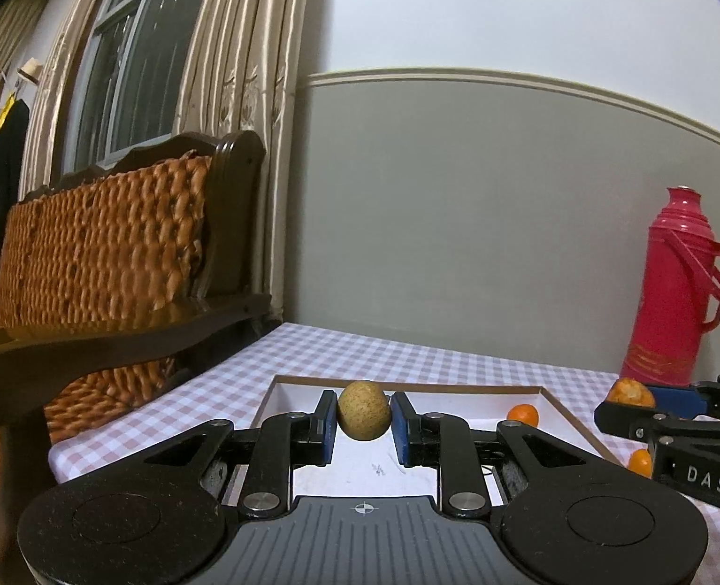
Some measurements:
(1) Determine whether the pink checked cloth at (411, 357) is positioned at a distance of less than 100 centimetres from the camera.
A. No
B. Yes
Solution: B. Yes
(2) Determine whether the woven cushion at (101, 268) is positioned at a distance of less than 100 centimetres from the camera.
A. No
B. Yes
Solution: B. Yes
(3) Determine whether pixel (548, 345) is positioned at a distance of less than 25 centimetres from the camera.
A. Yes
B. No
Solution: B. No
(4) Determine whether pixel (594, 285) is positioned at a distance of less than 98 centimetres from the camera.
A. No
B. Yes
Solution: B. Yes
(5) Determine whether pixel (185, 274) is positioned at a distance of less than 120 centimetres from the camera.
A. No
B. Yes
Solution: B. Yes
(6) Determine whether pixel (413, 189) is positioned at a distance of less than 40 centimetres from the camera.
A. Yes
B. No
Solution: B. No
